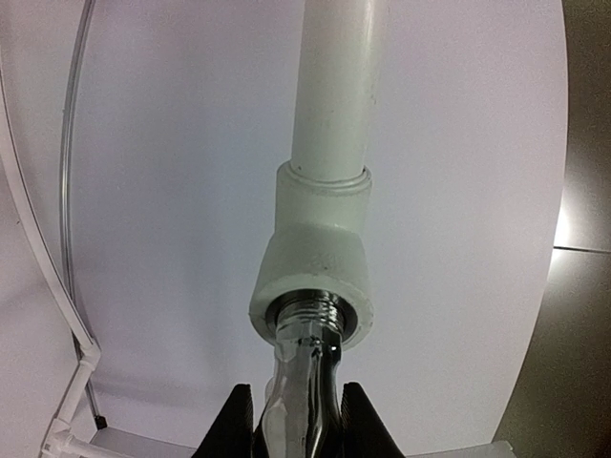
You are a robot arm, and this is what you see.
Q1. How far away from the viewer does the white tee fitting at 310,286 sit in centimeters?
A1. Approximately 8.9cm

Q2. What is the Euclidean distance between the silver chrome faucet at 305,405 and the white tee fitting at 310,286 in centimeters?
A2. Approximately 3.2cm

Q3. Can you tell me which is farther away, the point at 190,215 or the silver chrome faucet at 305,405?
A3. The point at 190,215

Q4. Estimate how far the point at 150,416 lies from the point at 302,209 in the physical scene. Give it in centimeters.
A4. Approximately 67.7cm

